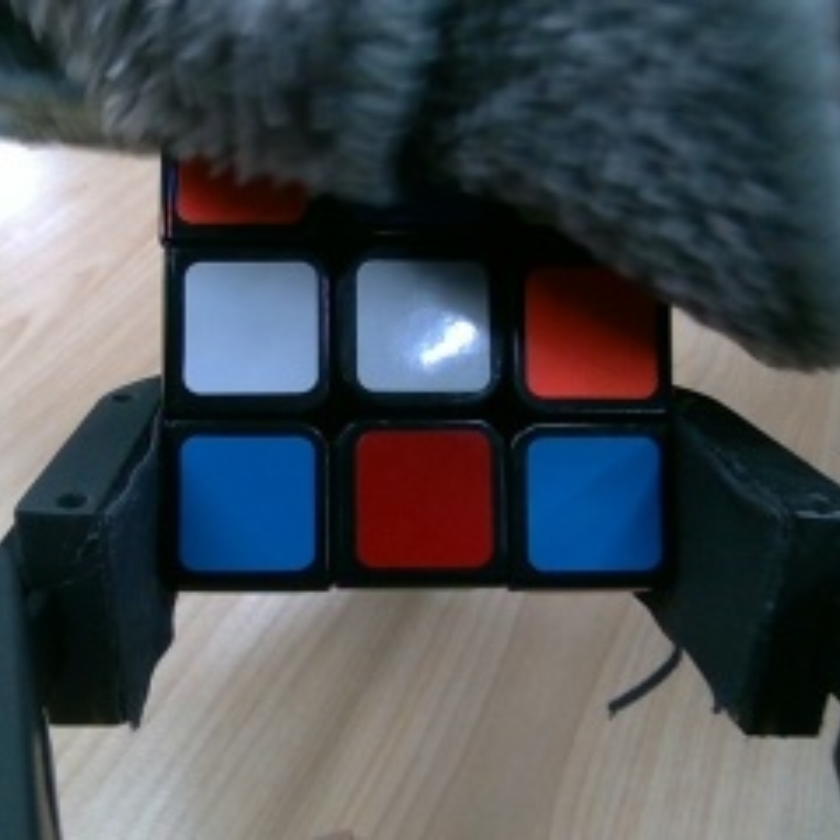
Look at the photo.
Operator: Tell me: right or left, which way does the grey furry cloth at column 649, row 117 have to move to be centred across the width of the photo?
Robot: left
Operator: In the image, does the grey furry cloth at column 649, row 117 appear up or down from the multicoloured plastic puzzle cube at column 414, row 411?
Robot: up
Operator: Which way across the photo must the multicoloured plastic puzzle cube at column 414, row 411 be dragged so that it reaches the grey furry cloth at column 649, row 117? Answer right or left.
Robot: right
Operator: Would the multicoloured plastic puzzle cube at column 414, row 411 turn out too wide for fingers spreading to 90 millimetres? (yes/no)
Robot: no
